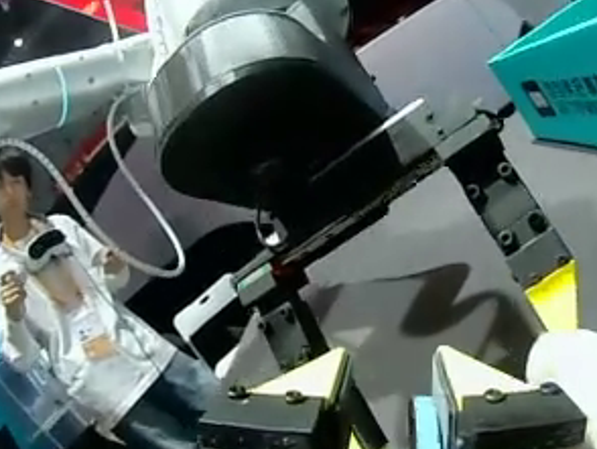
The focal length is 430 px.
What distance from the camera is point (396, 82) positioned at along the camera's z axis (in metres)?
2.40

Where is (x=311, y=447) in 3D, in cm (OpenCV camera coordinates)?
(0.1, 4.4, 7.7)

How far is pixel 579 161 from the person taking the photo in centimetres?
40.7

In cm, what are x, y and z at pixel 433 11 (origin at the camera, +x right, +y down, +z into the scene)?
(76.2, -127.9, 225.8)

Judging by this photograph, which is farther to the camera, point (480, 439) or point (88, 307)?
point (88, 307)

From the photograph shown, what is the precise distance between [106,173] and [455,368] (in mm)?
3407

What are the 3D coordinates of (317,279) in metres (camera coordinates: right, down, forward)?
(0.034, 0.101, 0.795)

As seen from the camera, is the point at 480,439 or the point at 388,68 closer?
the point at 480,439

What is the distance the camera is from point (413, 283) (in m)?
0.48

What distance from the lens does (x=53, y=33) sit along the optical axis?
527.1 cm

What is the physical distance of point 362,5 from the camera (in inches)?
95.16

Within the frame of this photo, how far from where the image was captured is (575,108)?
38.3 cm

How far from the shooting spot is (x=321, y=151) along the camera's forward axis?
15.6cm

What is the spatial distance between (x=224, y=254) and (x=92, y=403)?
5.007 feet

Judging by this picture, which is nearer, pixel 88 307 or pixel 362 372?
pixel 362 372

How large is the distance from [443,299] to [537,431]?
34.6 cm

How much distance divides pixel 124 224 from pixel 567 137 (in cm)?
275.2

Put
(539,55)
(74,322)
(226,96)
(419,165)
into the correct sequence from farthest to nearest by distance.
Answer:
(74,322)
(539,55)
(419,165)
(226,96)

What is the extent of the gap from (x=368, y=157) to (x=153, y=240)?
8.960 feet

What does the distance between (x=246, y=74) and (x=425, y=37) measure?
8.364 ft

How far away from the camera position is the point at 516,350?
258 millimetres

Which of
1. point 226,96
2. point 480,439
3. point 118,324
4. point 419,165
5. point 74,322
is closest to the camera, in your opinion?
point 480,439

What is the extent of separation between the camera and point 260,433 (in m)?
0.08
